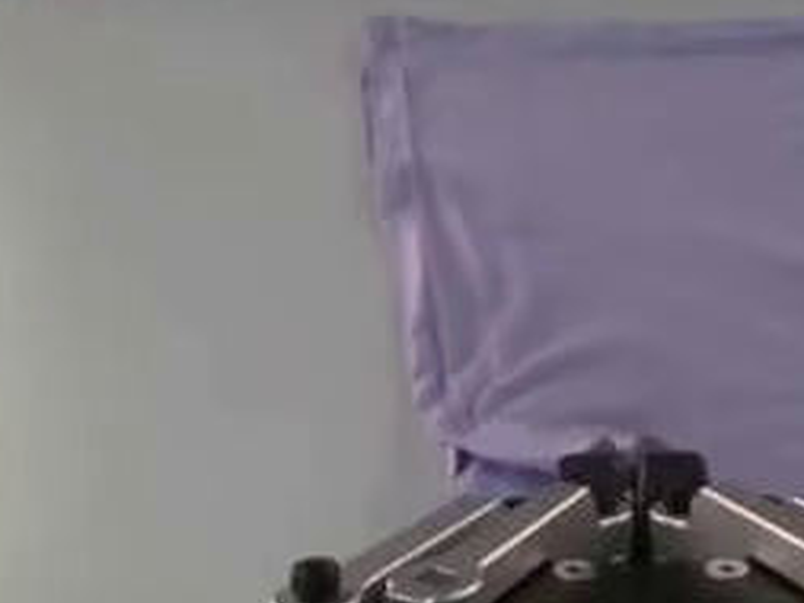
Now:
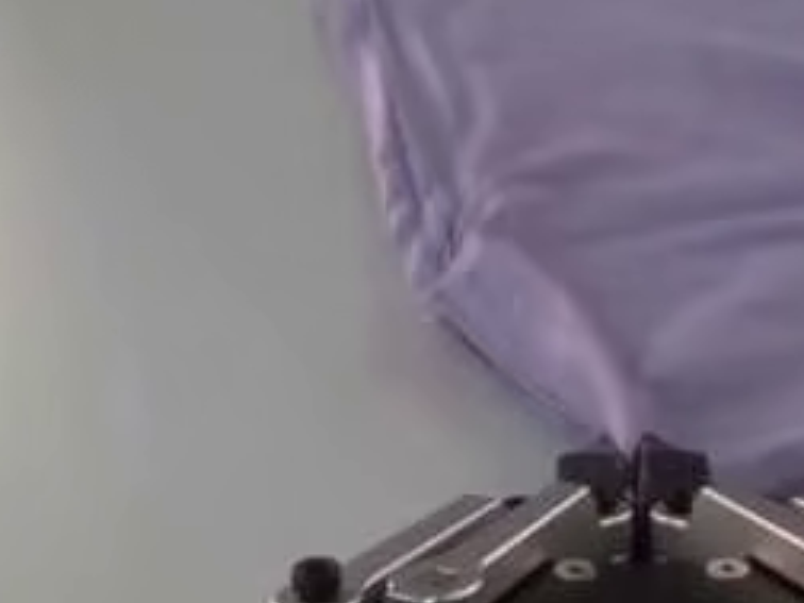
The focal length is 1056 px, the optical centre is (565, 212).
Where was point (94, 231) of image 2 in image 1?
[148, 409]
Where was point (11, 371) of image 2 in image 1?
[69, 557]
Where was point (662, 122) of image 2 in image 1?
[693, 313]
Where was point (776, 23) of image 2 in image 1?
[796, 213]
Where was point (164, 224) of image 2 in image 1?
[216, 404]
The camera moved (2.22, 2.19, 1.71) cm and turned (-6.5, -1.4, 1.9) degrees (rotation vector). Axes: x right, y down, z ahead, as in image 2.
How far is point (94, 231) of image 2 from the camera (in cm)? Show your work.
Match in image 1: (148, 409)
Lens distortion: small
Without the rotation = (148, 409) rotated by (6.5, 1.4, -1.9) degrees = (188, 299)
Shift in x = 188 − 94 = 94 px
Pixels from centre = 188 − 565 = -377 px
Depth = (focal length × move right − pixels from centre × move ahead) ÷ shift = (1056 × 2.22 − (-377) × 1.71) ÷ 94 = (2344.32 − (-644.67)) ÷ 94 = 2988.99 ÷ 94 = 31.8 cm
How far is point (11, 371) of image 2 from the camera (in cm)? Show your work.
Match in image 1: (69, 557)
Lens distortion: small
Without the rotation = (69, 557) rotated by (6.5, 1.4, -1.9) degrees = (124, 441)
Shift in x = 124 − 11 = 113 px
Pixels from centre = 124 − 565 = -441 px
Depth = (focal length × move right − pixels from centre × move ahead) ÷ shift = (1056 × 2.22 − (-441) × 1.71) ÷ 113 = (2344.32 − (-754.11)) ÷ 113 = 3098.43 ÷ 113 = 27.4 cm
